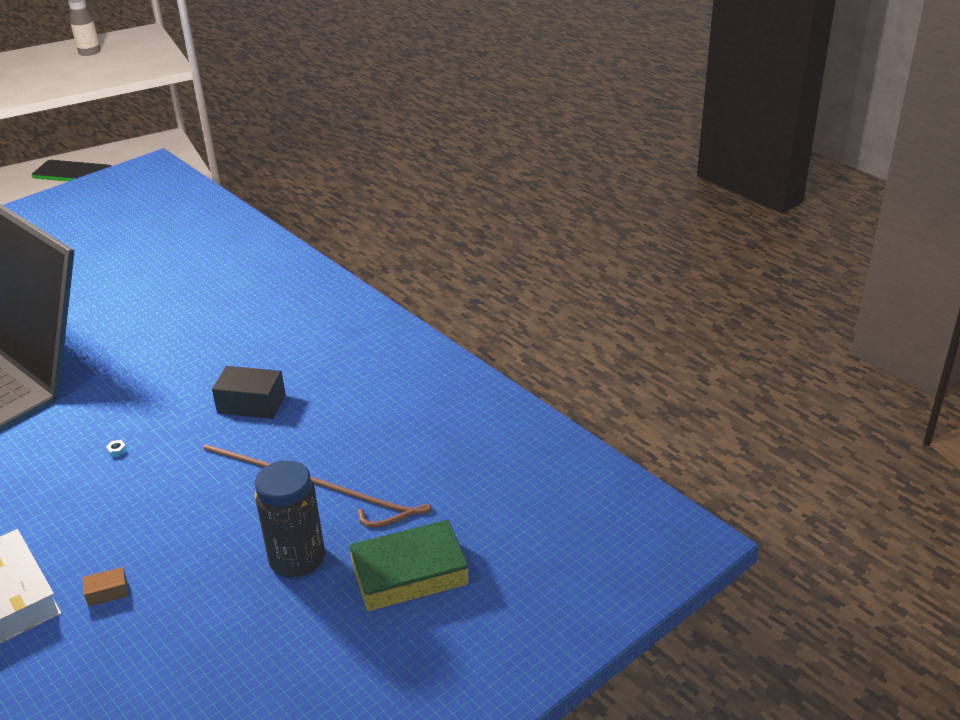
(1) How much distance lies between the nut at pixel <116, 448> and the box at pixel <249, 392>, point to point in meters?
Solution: 0.17
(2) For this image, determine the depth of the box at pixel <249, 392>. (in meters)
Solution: 1.39
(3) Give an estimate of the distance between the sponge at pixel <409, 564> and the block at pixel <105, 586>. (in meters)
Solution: 0.32
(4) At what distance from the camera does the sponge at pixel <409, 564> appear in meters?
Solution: 1.17
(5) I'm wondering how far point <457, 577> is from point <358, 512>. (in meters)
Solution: 0.16
